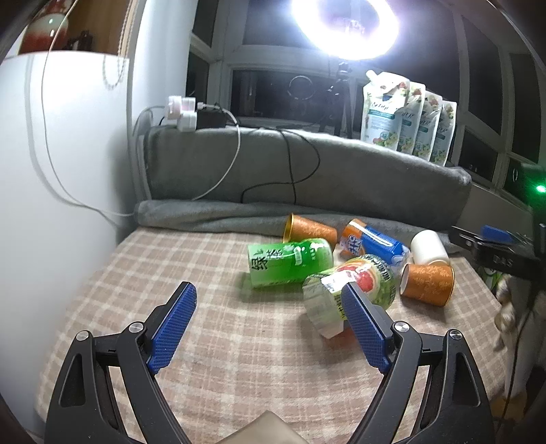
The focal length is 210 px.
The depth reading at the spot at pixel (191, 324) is 0.23 metres.
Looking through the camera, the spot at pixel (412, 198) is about 0.40 metres away.
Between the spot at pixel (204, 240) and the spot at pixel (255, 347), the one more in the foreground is the spot at pixel (255, 347).
